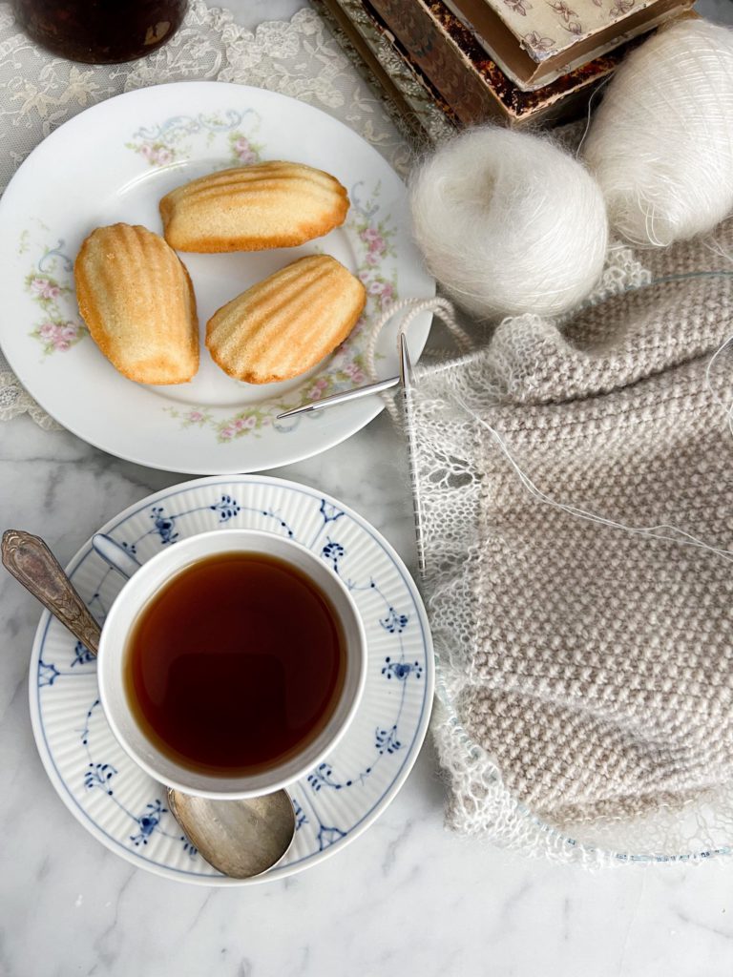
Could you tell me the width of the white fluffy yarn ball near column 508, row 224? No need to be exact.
3 inches
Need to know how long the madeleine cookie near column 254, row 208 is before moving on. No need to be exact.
3 inches
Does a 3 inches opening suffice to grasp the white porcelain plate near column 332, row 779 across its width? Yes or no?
No
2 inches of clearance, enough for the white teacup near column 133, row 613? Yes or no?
No
